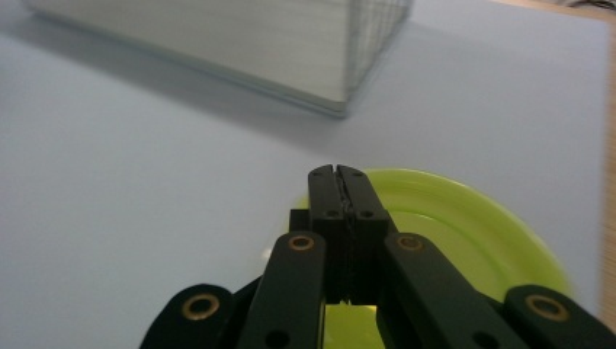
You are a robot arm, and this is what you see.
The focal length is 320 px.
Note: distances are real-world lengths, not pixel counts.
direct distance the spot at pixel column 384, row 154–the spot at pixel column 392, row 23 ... 14.9 centimeters
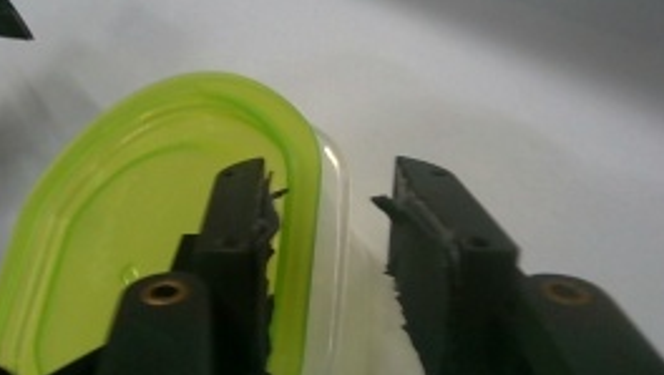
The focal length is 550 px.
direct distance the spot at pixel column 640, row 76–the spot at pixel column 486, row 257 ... 9.9 centimeters
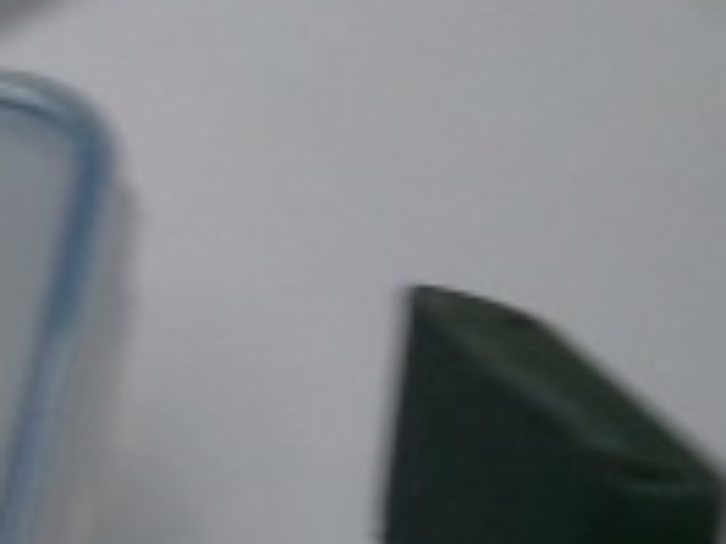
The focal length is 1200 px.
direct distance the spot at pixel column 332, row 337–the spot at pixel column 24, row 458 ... 11.3 centimeters
